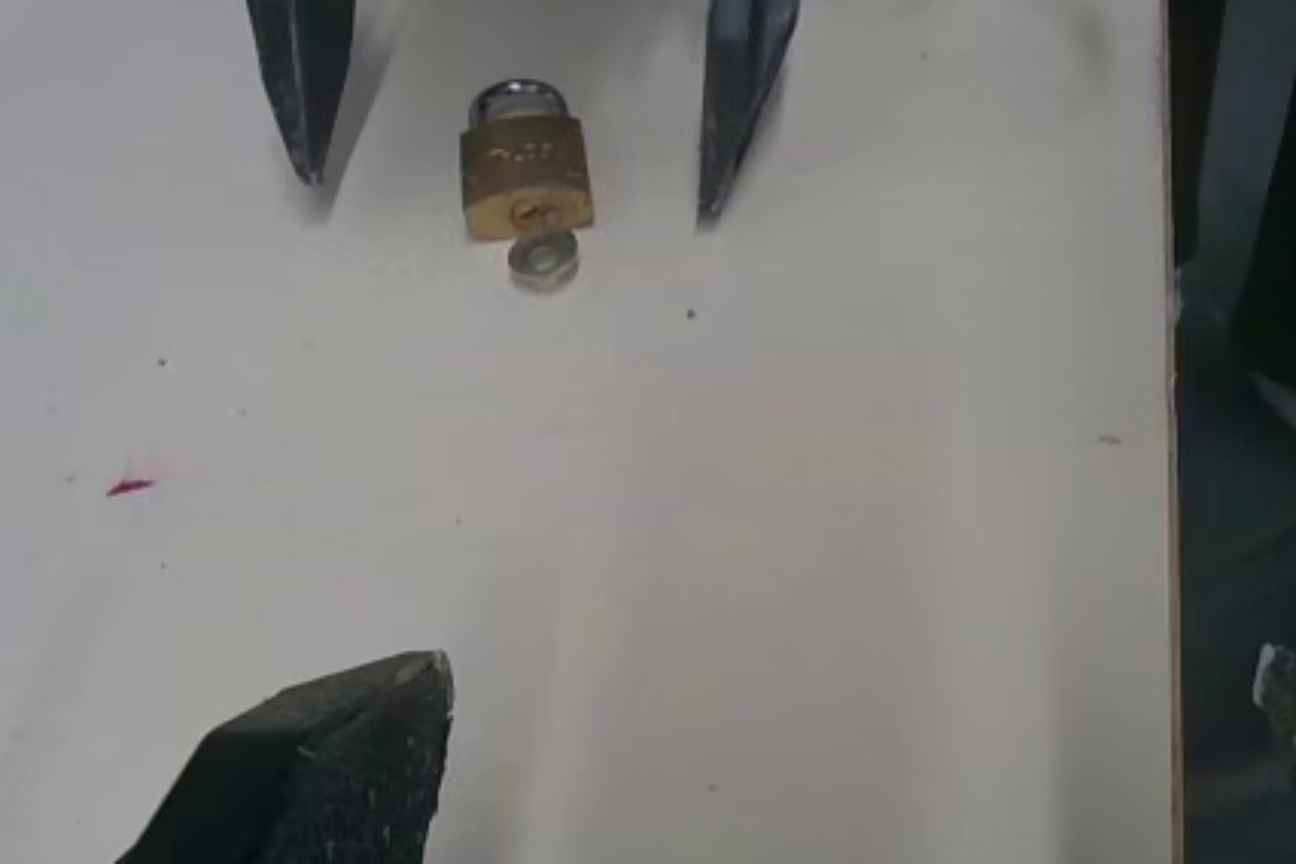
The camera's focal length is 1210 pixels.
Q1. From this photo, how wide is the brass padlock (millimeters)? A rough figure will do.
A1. 22

